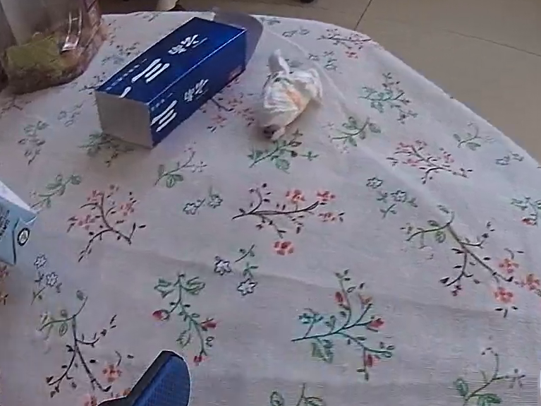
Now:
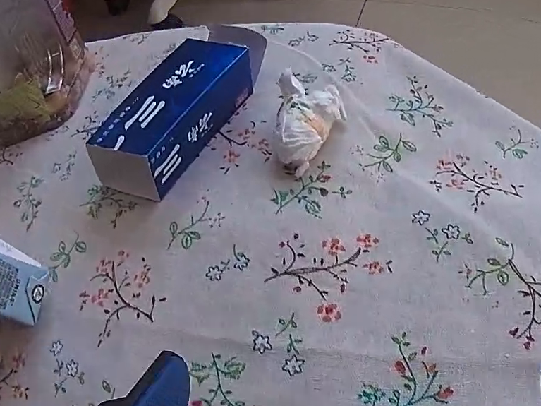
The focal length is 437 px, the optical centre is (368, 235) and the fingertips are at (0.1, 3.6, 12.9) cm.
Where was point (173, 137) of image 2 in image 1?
[172, 92]
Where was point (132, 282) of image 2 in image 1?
[117, 211]
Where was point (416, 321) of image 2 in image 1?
[358, 262]
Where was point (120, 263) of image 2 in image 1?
[110, 194]
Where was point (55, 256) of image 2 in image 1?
[51, 186]
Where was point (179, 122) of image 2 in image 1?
[179, 81]
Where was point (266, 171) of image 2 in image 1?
[247, 134]
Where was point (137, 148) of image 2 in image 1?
[141, 97]
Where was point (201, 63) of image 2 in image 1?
[204, 37]
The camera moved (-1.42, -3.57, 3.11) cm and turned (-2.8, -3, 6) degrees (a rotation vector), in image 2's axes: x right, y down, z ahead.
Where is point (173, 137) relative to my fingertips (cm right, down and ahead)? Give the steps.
Same point in image 1: (172, 92)
Lens distortion: too large to triangulate
Depth by eye ≈ 21.6 cm
Right of the camera ≈ -10.6 cm
Down from the camera ≈ -5.4 cm
Offset = (right, down, depth) - fingertips = (-10.6, -5.4, 21.6) - (0.1, 3.6, 12.9) = (-10.7, -9.0, 8.7) cm
Would the fingertips close on that exact spot? no
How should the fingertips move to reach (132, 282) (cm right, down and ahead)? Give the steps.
Same point in image 1: (117, 211)
Lens distortion: too large to triangulate
Depth by eye ≈ 20.6 cm
Right of the camera ≈ -12.5 cm
Down from the camera ≈ 2.5 cm
Offset = (right, down, depth) - fingertips = (-12.5, 2.5, 20.6) - (0.1, 3.6, 12.9) = (-12.6, -1.1, 7.7) cm
Would the fingertips close on that exact spot? no
